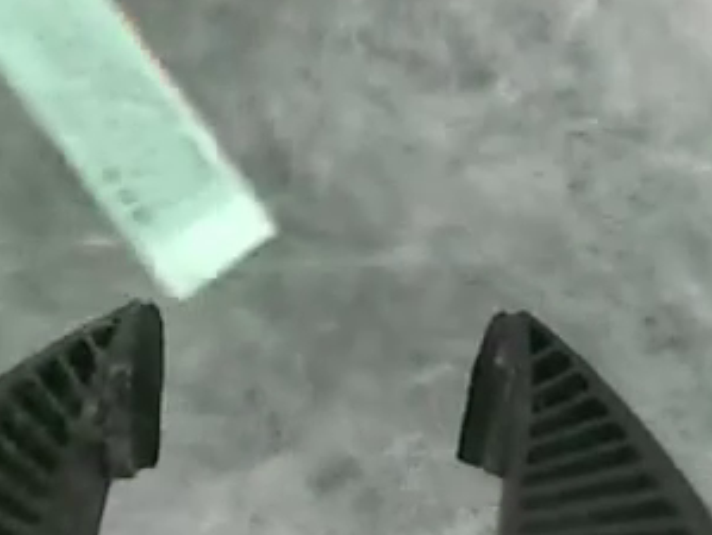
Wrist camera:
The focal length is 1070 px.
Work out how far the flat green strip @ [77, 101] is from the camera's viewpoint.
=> 5.4 in
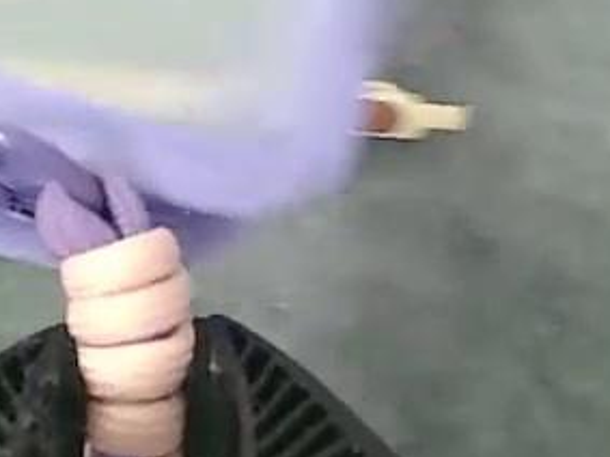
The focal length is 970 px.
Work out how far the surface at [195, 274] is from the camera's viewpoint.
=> 8.6 in
